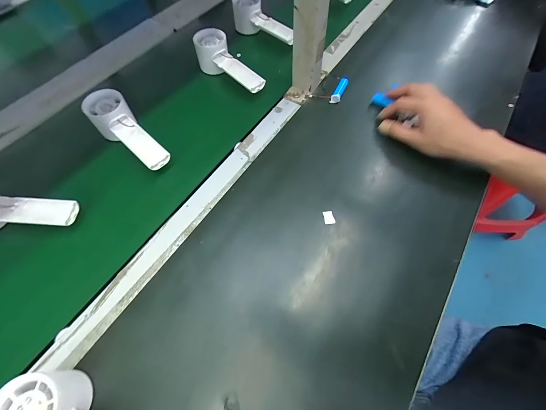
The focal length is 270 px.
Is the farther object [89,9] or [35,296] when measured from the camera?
[89,9]

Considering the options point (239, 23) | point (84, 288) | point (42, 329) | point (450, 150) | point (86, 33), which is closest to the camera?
point (450, 150)

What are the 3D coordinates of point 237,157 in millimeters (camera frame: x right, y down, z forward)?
(-55, -73, 414)

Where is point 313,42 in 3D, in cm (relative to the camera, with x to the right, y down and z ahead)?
(6.1, -24.3, 40.5)

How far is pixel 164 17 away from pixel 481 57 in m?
0.772

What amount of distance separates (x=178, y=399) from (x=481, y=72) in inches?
39.21

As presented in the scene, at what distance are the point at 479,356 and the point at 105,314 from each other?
0.515 metres

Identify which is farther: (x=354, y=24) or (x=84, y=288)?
(x=354, y=24)

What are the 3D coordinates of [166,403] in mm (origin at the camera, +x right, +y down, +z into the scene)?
(-172, 320, 436)

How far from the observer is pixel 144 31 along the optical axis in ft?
1.871

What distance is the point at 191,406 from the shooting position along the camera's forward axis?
17.93 inches

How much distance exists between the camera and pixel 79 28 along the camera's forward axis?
76.8cm

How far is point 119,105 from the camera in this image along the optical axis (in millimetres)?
411

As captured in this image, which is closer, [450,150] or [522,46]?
[450,150]

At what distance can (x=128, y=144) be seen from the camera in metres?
0.395

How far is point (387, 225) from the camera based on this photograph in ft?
1.779

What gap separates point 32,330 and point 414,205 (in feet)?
2.228

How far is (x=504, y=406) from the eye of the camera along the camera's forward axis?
353 millimetres

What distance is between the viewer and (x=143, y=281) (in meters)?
0.326

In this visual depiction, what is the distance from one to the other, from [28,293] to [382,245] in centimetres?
63.7

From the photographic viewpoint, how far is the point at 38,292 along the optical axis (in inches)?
17.41

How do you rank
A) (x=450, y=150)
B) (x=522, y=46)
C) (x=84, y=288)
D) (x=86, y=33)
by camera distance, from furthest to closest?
(x=86, y=33) > (x=522, y=46) > (x=84, y=288) > (x=450, y=150)

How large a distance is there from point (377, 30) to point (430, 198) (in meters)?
0.360
